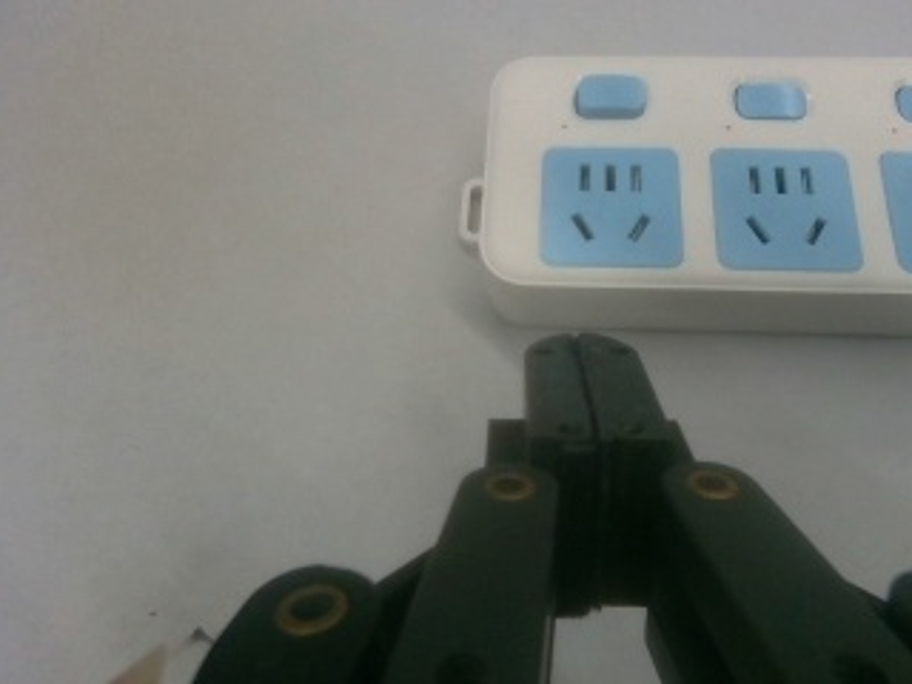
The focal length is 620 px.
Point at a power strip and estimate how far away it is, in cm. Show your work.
Position in the image: (770, 195)
Edges: (791, 333), (793, 62)
Apparent size = √((793 − 791)² + (333 − 62)²) = 271 px
Actual size ≈ 7.2 cm
Distance from the camera = focal length × actual size / apparent size = 620 × 7.2 / 271 = 16.5 cm
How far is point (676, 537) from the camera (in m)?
0.07
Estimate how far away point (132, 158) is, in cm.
19.8
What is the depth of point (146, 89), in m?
0.21
